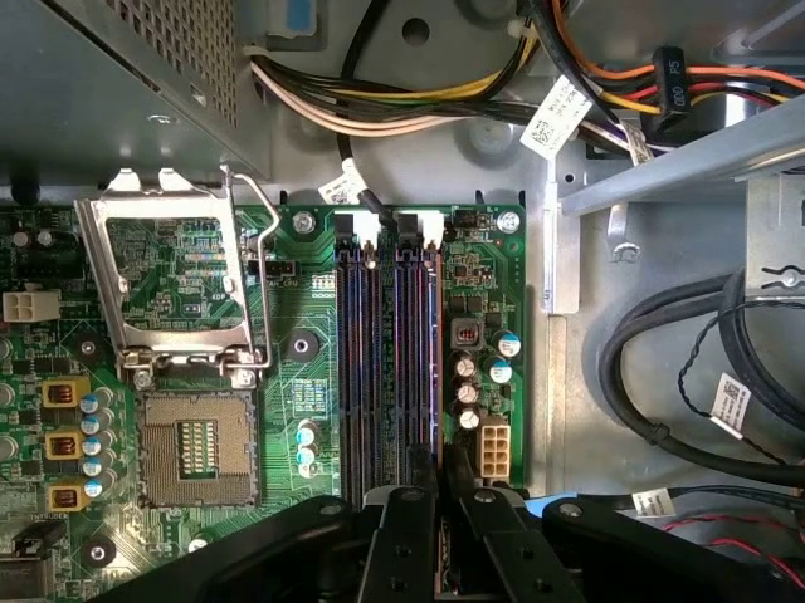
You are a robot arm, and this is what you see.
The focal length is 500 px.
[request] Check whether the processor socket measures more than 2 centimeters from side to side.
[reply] yes
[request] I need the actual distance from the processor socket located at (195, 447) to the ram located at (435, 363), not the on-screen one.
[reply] It comes to 9.2 centimeters.
